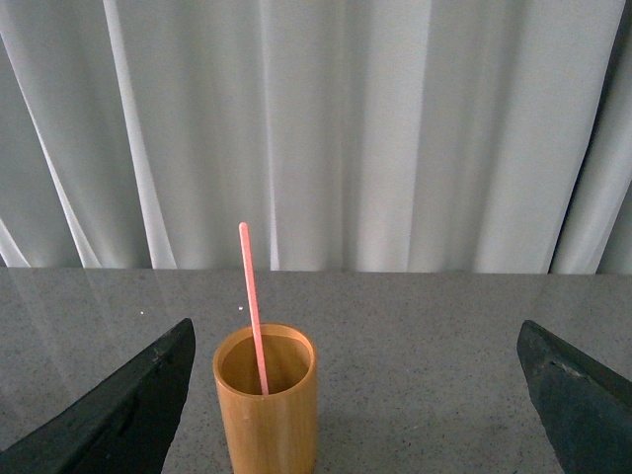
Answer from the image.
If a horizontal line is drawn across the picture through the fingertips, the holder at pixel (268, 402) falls below it.
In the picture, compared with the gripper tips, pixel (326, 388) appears lower.
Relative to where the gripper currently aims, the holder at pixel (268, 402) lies 1.7 inches left and 6.6 inches down.
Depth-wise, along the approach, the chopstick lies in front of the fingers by 7.2 inches.
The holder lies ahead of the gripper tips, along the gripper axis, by 4.3 inches.
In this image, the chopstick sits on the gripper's left.
